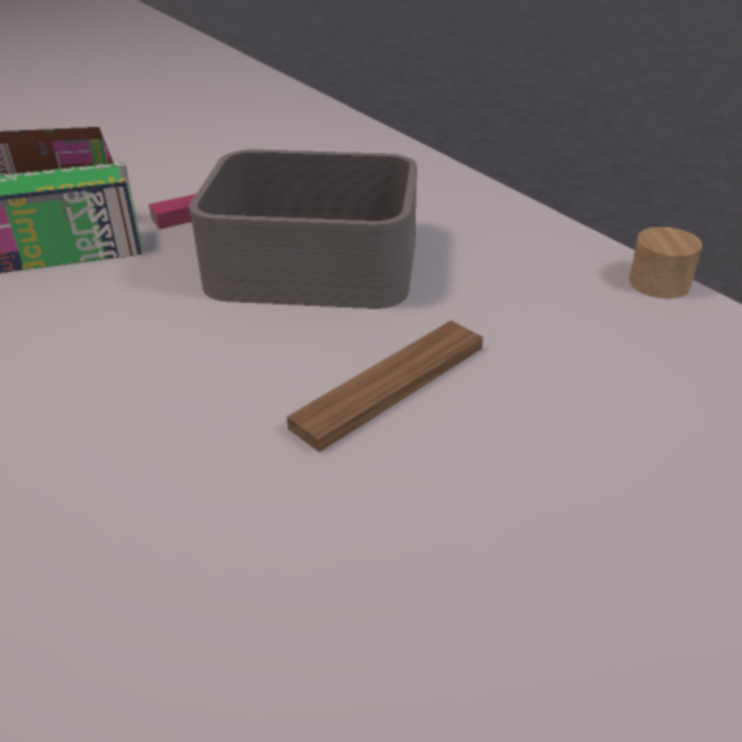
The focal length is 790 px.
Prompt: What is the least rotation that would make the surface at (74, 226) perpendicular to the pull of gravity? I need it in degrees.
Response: 90

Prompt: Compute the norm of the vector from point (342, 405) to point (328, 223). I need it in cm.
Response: 10.3

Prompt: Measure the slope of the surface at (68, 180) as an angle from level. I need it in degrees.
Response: 2

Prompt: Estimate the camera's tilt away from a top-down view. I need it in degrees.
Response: 53

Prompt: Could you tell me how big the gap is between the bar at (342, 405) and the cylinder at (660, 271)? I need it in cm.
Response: 10.8

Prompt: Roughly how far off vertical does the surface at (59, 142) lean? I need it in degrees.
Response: 0

